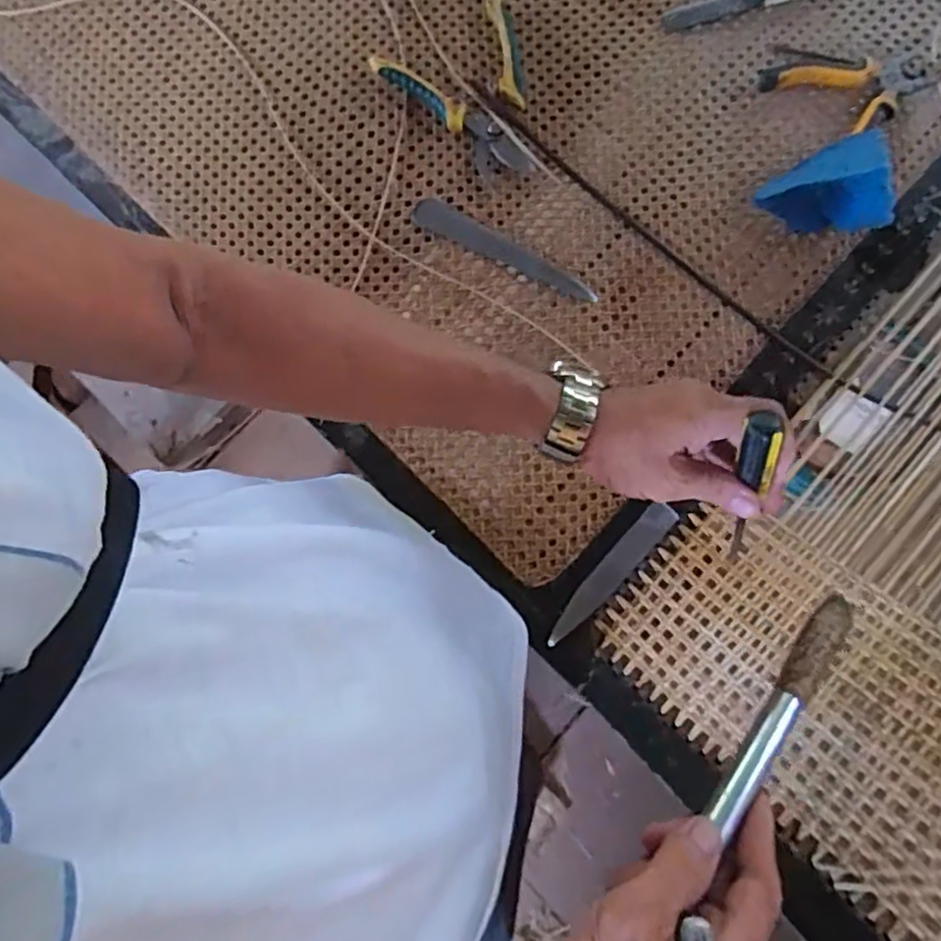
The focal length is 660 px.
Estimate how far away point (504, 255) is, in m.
0.592
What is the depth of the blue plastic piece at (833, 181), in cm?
56.6
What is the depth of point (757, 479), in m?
0.439
